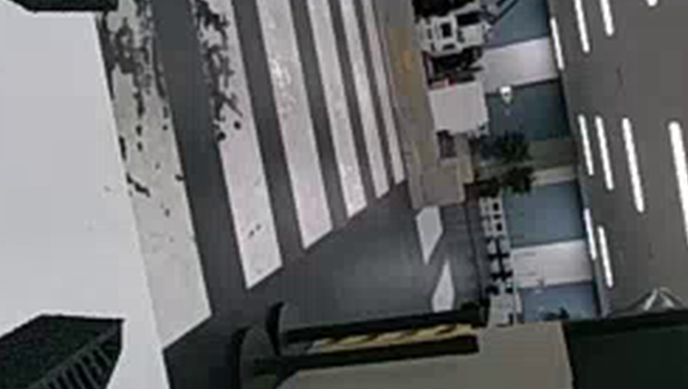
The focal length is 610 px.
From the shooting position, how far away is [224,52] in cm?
265.1

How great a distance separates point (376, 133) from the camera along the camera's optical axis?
5.436 meters

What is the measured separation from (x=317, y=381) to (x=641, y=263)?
7.432m

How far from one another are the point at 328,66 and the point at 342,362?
8.087 ft

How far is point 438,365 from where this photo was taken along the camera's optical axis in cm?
268.0

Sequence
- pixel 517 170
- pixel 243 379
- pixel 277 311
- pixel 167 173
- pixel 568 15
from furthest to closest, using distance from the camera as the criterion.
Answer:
pixel 517 170 → pixel 568 15 → pixel 277 311 → pixel 243 379 → pixel 167 173

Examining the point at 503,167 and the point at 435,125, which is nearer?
the point at 435,125

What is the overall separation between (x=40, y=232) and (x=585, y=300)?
1558.4 centimetres

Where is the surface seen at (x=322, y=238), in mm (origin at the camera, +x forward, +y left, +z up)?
(3598, 124, -251)

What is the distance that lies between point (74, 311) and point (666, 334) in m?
1.332

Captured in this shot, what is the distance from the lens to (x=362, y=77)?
5280 millimetres

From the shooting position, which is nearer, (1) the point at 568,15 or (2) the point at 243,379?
(2) the point at 243,379

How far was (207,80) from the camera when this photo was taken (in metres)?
2.457

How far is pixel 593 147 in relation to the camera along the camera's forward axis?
11390mm

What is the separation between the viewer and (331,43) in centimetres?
439.5

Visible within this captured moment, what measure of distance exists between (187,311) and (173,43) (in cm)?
97.5

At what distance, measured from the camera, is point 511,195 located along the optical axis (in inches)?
600.28

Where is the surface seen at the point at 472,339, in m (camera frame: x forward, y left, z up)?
(2.211, -0.456, -0.515)

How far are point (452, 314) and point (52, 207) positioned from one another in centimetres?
229.9

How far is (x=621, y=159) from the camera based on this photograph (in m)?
8.922

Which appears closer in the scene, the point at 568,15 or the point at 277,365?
the point at 277,365

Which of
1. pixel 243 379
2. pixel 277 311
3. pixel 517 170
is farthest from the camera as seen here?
pixel 517 170

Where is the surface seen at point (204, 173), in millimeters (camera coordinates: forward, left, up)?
(2333, 532, 83)
